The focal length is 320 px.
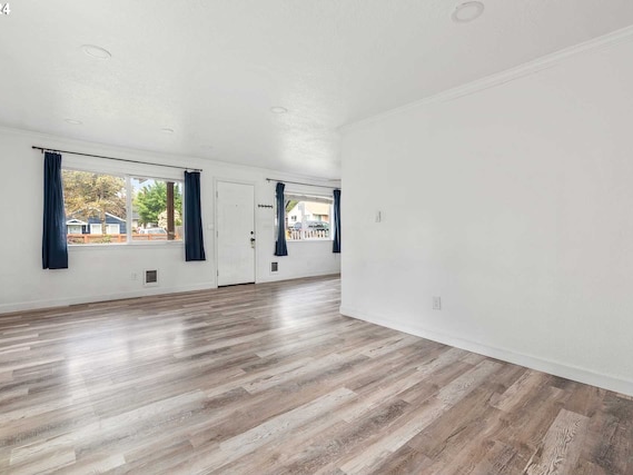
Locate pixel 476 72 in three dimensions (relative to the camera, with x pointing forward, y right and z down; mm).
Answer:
(2770, 1390, -1429)

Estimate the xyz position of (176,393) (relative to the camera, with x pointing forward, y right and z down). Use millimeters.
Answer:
(2245, -987, 1096)

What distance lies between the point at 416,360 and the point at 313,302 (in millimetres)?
2482

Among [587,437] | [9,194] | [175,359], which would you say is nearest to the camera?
[587,437]

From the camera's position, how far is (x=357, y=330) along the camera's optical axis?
11.9 feet

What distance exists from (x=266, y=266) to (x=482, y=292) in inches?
193

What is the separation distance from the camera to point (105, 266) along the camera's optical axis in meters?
5.14

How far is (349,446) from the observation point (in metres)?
1.70

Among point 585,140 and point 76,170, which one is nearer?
point 585,140

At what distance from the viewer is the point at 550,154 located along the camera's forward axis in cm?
255

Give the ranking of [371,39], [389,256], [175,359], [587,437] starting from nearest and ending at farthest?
[587,437] → [371,39] → [175,359] → [389,256]

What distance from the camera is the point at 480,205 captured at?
2956 millimetres

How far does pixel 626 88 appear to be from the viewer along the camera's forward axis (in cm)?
223

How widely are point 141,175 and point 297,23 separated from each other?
442 centimetres

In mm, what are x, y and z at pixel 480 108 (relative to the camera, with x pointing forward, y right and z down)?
(2954, 1513, -1194)

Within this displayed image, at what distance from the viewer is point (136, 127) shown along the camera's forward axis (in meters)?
4.19

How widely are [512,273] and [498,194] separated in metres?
0.70

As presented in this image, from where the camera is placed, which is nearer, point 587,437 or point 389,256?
point 587,437

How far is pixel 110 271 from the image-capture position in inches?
204

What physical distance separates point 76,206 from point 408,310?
5.10 metres

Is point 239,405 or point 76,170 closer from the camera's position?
point 239,405

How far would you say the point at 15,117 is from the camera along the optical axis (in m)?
3.88

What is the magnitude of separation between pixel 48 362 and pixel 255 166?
4826 mm
